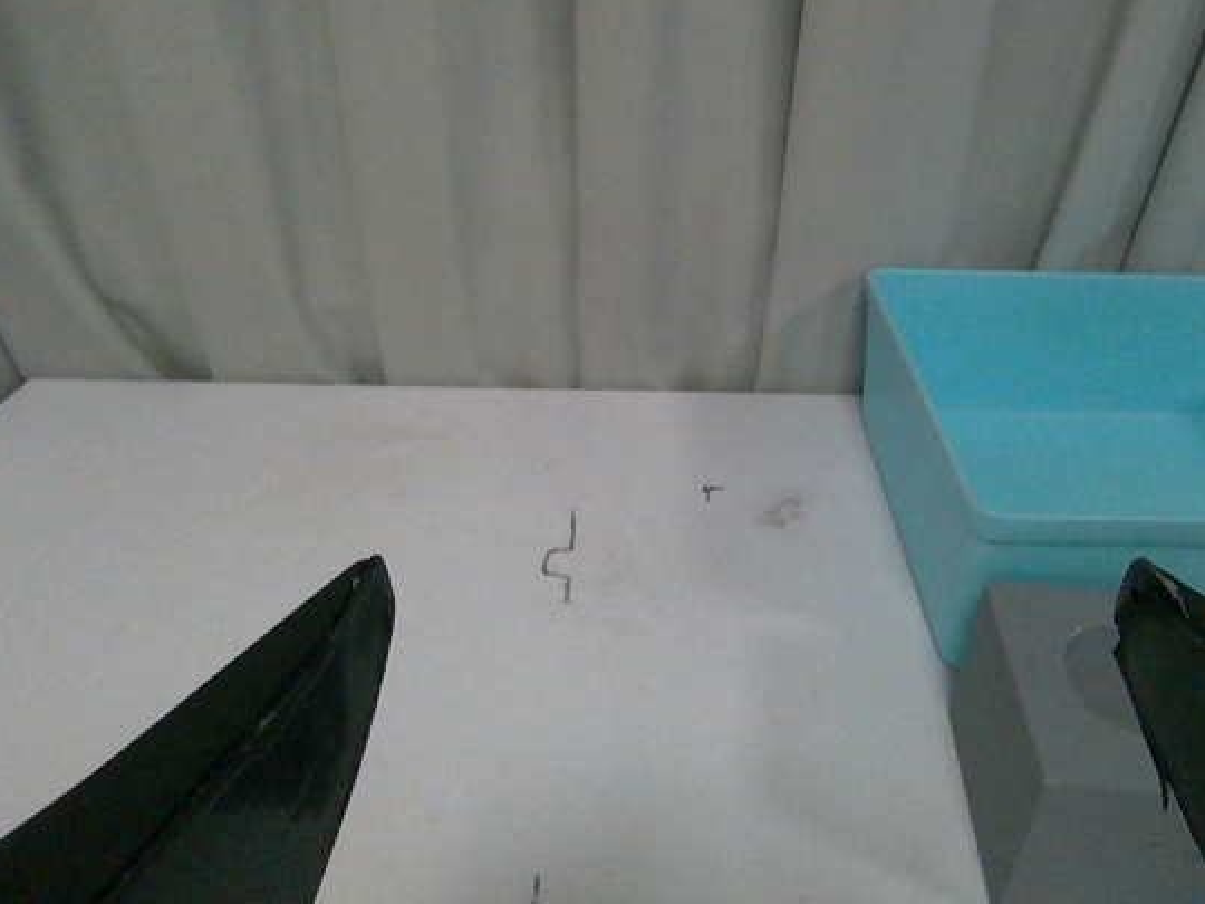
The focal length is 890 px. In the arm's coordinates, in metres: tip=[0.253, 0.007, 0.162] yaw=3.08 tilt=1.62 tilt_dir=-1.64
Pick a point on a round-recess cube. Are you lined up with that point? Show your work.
Round-recess cube: at (1047, 771)
Spot straight below the gripper: below the image
Gap right in the image ≈ 0.121 m
Gap up in the image ≈ 0.108 m
Image right, in the arm's axes = (cos(yaw), sin(yaw)) = (cos(3.08), sin(3.08)) = (-0.998, 0.062)
Image up, in the arm's axes = (-sin(yaw), cos(yaw)) = (-0.062, -0.998)
Move = gap right · image right + gap up · image up = 0.121 · (-0.998, 0.062) + 0.108 · (-0.062, -0.998) = (-0.127, -0.100) m
Target = tip + move = (0.253, 0.007) + (-0.127, -0.100) = (0.126, -0.093) m
Length of the move = √((-0.127)² + (-0.100)²) = 0.162 m
Lined up (within 0.02 m)? 0.162 ≥ 0.02, so no
